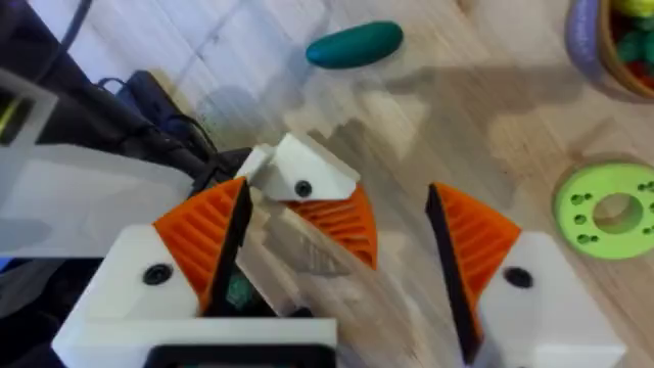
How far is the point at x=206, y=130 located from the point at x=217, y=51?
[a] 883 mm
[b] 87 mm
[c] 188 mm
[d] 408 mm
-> b
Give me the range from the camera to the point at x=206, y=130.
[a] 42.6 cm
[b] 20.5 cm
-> a
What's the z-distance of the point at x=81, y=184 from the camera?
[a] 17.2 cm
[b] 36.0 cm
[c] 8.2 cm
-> a
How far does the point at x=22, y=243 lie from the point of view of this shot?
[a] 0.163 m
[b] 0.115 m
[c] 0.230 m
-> a
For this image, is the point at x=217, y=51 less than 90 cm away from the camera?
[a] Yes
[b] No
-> a
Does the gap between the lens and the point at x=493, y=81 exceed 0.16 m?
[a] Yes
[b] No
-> a
